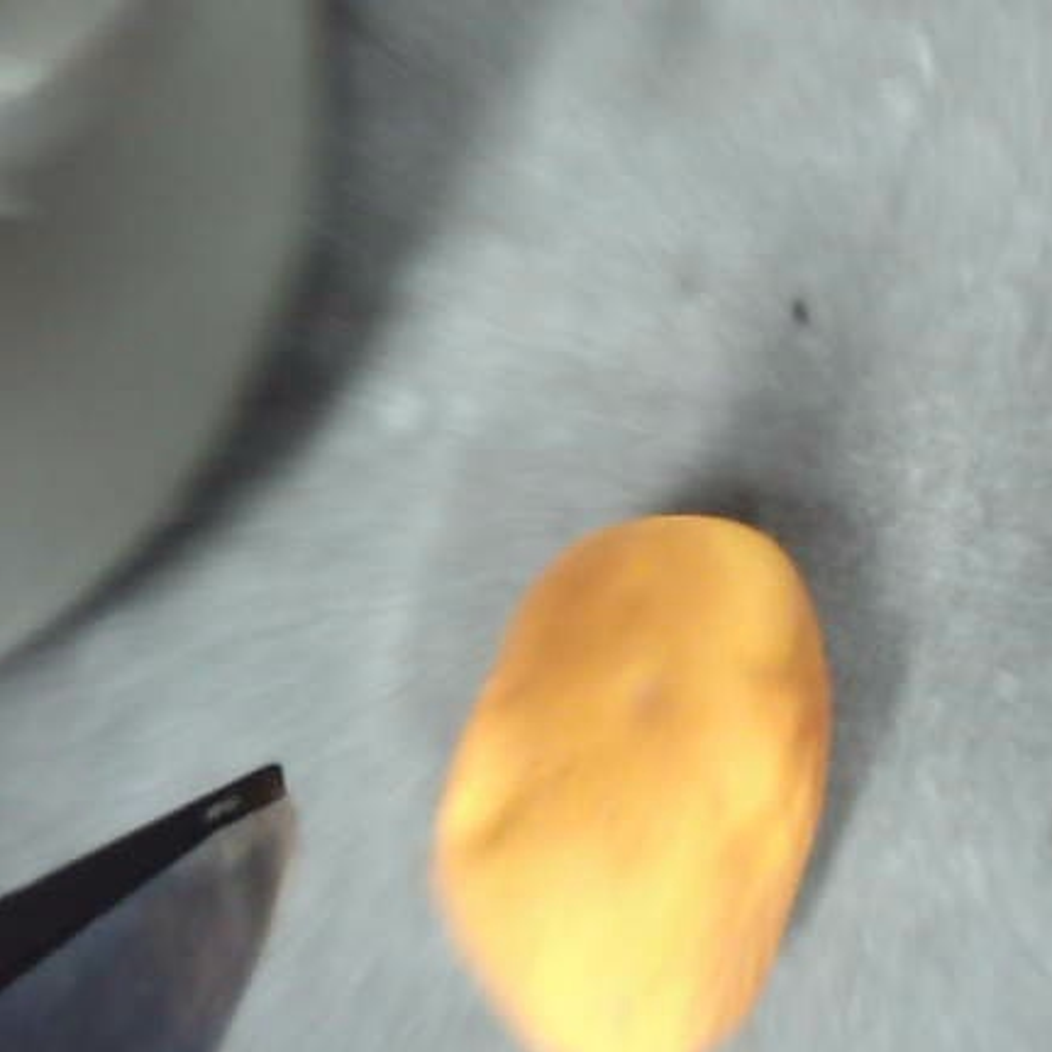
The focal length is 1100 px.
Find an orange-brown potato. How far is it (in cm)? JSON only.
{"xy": [630, 804], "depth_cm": 15.8}
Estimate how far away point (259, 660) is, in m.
0.238
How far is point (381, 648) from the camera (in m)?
0.234
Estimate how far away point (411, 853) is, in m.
0.229
